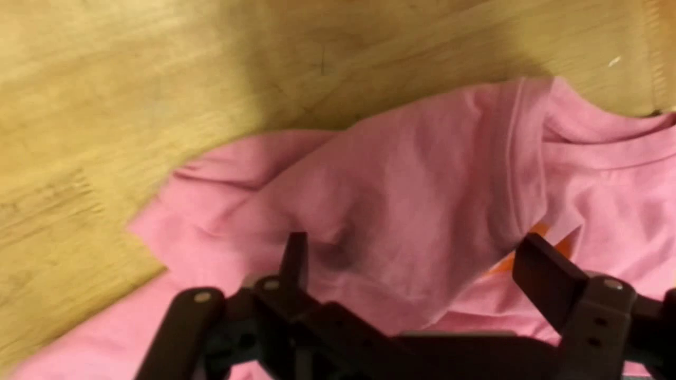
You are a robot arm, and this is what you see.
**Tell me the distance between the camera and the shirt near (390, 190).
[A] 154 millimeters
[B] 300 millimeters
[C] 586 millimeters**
A

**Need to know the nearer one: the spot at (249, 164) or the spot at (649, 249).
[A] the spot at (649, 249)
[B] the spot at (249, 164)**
B

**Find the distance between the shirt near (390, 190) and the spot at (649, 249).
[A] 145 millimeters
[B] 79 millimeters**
A

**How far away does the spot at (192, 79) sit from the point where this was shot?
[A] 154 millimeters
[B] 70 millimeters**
A

